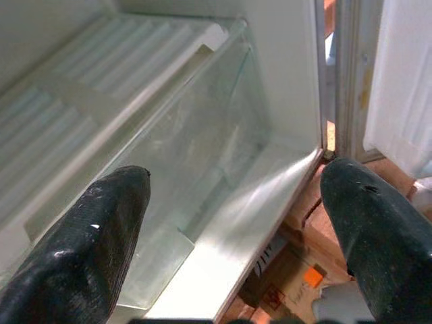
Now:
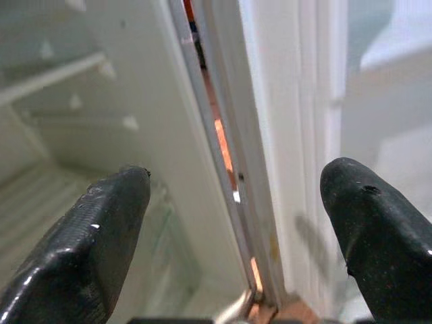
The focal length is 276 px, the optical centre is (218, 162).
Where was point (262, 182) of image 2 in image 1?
out of view
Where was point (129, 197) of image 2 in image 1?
on the gripper
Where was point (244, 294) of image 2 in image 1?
[315, 150]
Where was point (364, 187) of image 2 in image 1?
on the gripper
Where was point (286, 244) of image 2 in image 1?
[382, 86]
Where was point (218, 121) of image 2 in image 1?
out of view
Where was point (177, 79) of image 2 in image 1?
out of view
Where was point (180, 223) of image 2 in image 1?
[256, 70]
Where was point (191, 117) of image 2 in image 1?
out of view
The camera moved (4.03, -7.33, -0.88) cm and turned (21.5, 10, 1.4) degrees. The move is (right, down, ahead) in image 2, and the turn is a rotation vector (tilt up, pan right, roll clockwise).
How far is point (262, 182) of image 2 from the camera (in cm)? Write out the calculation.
Match in image 1: out of view, so can't triangulate
Depth by eye ≈ 31.9 cm
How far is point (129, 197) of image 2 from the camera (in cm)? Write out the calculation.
Match in image 1: it moves with the camera, so can't triangulate
Depth by eye ≈ 8.0 cm
